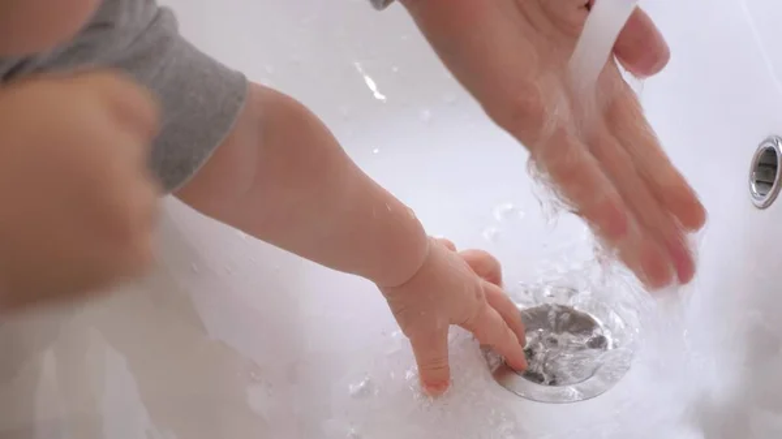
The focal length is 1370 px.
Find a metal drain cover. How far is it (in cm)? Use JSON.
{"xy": [563, 357], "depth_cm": 62.6}
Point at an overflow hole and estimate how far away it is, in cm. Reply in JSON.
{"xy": [765, 172], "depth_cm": 56.7}
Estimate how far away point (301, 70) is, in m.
0.722
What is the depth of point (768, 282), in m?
0.541
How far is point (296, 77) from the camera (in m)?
0.720
